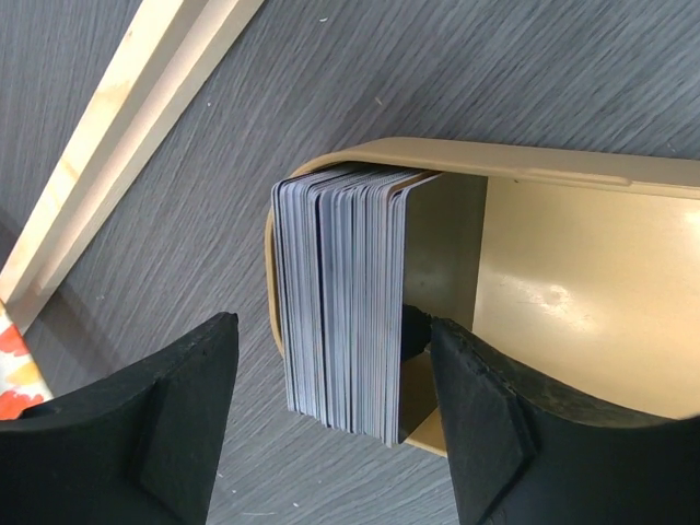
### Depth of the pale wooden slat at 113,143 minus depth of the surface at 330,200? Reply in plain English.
About 6.5 centimeters further away.

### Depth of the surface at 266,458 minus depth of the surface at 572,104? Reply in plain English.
About 14.8 centimeters further away.

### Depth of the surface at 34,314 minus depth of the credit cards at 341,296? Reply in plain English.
About 21.0 centimeters further away.

